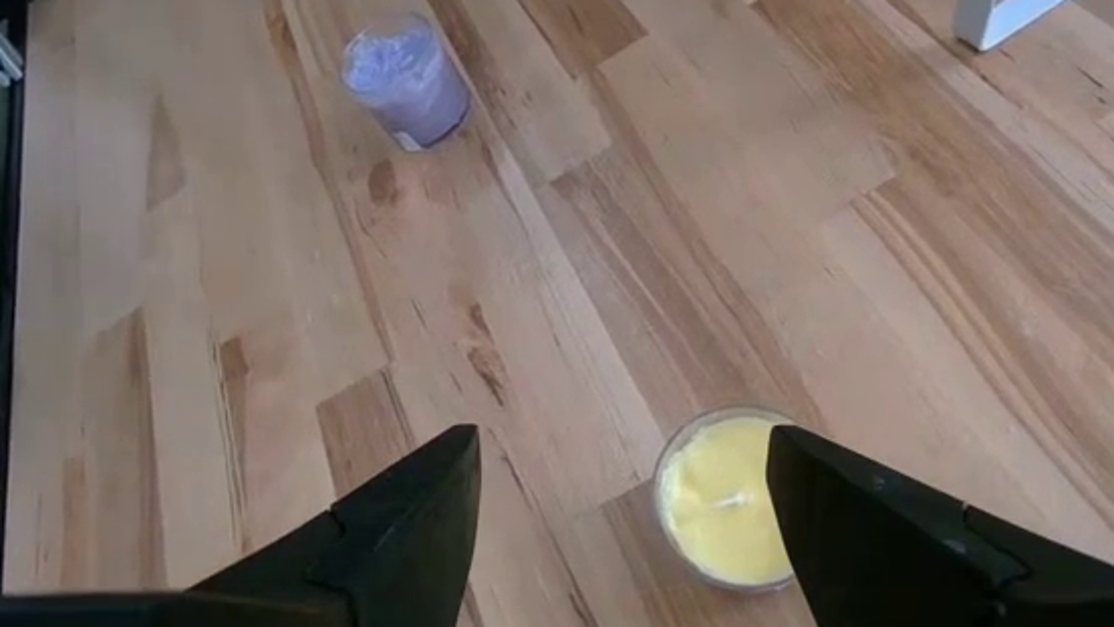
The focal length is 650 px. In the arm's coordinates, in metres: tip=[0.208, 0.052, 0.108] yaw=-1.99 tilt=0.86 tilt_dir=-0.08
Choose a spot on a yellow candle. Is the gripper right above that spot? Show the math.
Yellow candle: pixel (724, 503)
Spot straight below the gripper: (730, 529)
Offset right in the image ≈ -0.001 m
Offset up in the image ≈ 0.007 m
Image right, in the arm's axes = (cos(yaw), sin(yaw)) = (cos(-1.99), sin(-1.99)) = (-0.407, -0.913)
Image up, in the arm's axes = (-sin(yaw), cos(yaw)) = (0.913, -0.407)
Move = offset right · image right + offset up · image up = -0.001 · (-0.407, -0.913) + 0.007 · (0.913, -0.407) = (0.007, -0.002) m
Target = tip + move = (0.208, 0.052) + (0.007, -0.002) = (0.215, 0.050) m
Distance to move = √(0.007² + (-0.002)²) = 0.007 m
Lined up (within 0.02 m)? 0.007 < 0.02, so yes
